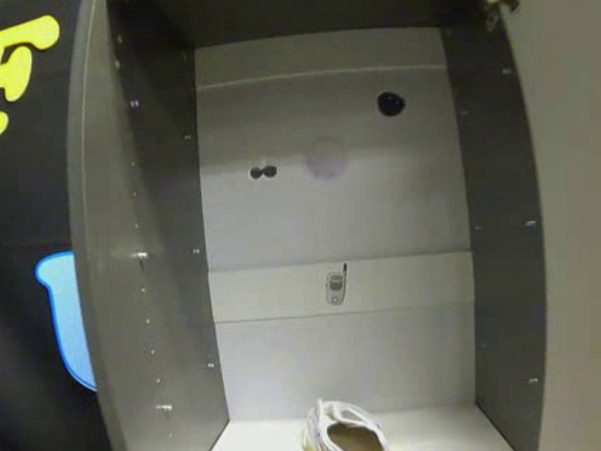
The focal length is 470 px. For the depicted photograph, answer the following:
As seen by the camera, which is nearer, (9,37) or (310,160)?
(310,160)

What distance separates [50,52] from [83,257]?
716 mm

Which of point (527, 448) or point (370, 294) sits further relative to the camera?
point (370, 294)

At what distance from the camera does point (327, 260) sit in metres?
0.596

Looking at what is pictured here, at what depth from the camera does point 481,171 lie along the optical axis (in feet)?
1.654

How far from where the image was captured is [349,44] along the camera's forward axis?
611 mm

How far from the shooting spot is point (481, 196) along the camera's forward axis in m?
0.513

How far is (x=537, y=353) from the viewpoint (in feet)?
1.205

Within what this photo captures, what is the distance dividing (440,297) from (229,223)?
29.6cm

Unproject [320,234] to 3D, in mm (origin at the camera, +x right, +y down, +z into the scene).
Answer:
(25, 13, 599)

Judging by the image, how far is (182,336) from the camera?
473 mm

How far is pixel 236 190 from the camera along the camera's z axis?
61.2cm

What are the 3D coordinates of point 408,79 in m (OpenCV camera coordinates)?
(0.143, -0.234, 0.602)

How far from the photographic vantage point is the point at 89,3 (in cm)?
33.1

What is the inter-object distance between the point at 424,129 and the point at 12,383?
0.824m

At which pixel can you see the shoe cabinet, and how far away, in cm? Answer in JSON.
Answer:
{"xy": [316, 229], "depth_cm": 60.0}

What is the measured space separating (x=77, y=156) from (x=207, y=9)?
28.1 centimetres

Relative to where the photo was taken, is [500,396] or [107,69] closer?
[107,69]
